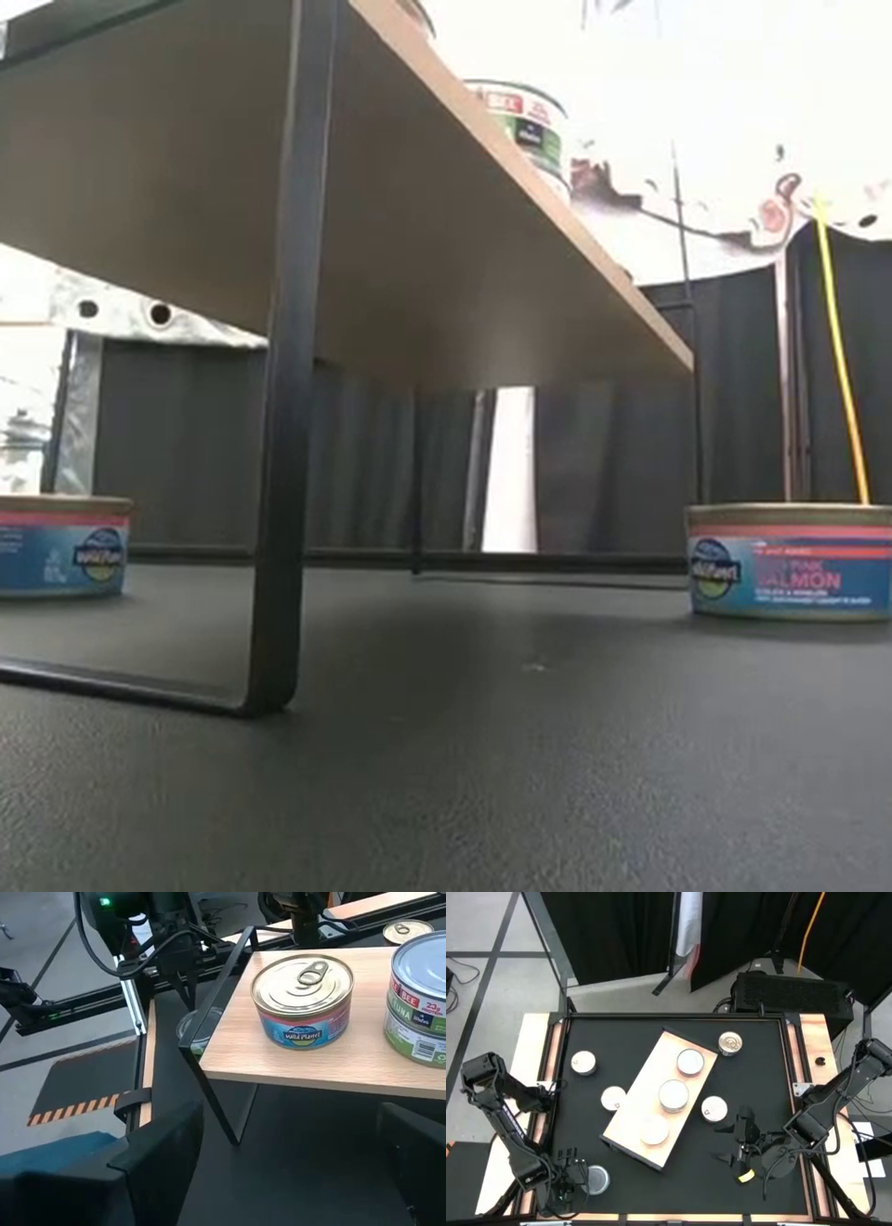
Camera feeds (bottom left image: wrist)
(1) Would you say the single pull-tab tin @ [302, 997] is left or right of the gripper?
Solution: right
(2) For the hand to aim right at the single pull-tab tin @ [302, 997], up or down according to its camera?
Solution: up
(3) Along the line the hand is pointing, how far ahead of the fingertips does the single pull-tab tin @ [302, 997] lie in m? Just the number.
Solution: 0.148
